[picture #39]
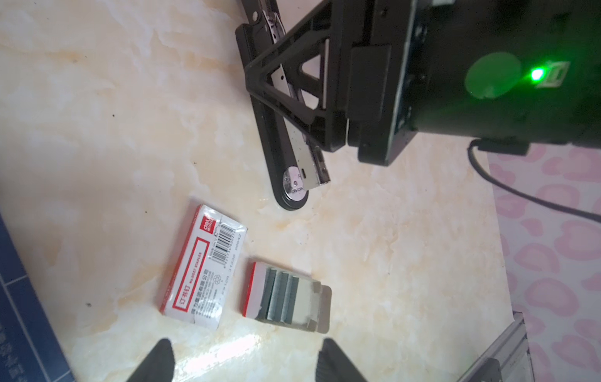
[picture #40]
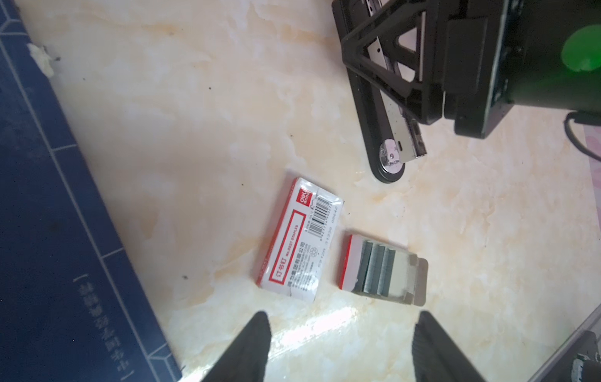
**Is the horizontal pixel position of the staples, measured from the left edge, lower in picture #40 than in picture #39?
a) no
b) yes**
a)

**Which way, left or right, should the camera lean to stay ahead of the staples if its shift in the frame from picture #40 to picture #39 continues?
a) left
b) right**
a)

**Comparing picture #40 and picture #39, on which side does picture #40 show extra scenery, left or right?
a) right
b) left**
b)

